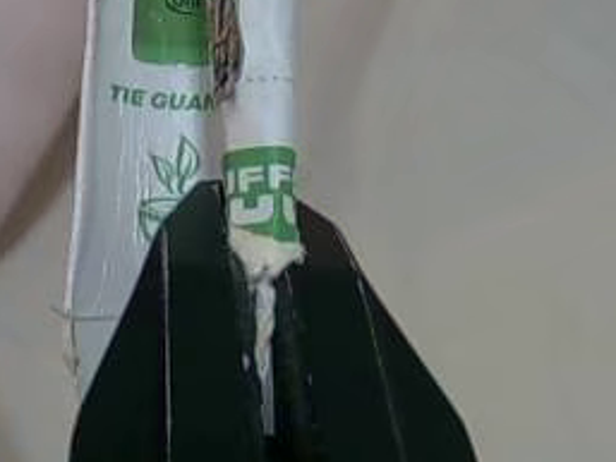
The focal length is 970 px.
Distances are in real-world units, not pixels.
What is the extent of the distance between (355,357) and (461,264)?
0.834 feet

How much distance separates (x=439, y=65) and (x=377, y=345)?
1.052ft

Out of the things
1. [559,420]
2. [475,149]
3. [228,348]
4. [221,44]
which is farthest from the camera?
[475,149]

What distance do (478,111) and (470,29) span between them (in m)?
0.05

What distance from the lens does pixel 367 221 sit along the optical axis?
338mm

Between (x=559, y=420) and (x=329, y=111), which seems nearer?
(x=559, y=420)

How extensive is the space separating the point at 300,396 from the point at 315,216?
2.4cm

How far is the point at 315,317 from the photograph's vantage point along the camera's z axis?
0.08 meters

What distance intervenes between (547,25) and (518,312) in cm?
14.7

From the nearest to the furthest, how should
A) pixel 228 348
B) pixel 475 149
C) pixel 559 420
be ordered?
pixel 228 348 → pixel 559 420 → pixel 475 149

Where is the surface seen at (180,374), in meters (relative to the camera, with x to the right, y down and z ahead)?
(-0.010, 0.011, 0.077)

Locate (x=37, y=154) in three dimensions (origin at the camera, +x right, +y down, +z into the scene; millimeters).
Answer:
(-84, -23, 296)

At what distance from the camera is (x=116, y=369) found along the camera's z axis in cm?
7.8

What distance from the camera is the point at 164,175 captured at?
0.12m

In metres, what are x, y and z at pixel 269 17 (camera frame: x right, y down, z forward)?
(-0.004, -0.023, 0.106)

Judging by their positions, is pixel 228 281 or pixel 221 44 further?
pixel 221 44

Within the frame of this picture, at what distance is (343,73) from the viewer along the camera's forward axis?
382 millimetres

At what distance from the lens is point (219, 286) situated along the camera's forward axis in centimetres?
8.5

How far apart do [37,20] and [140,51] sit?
16.9 centimetres

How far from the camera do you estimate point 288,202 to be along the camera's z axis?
0.311 feet

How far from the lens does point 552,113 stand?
38.1cm

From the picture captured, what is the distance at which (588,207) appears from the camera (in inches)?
13.92

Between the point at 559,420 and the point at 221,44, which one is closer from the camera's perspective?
the point at 221,44
